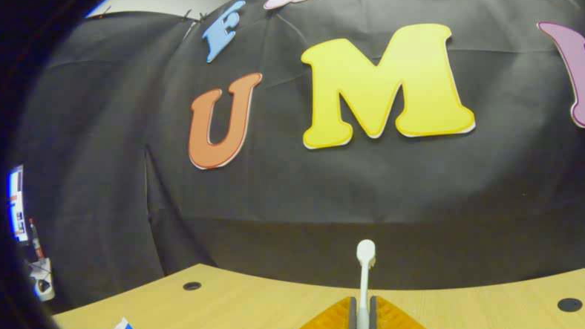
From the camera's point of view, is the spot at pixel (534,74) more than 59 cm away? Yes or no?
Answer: no
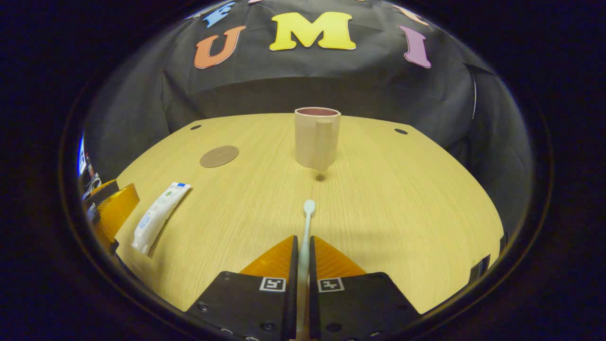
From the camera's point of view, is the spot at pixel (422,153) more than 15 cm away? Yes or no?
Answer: yes
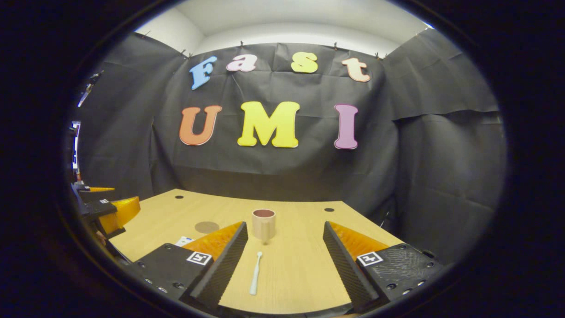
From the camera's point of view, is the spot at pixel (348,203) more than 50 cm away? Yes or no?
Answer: yes
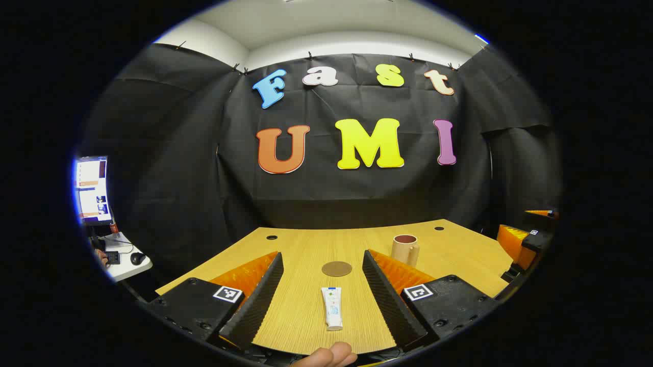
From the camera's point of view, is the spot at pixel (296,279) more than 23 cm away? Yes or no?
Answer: yes
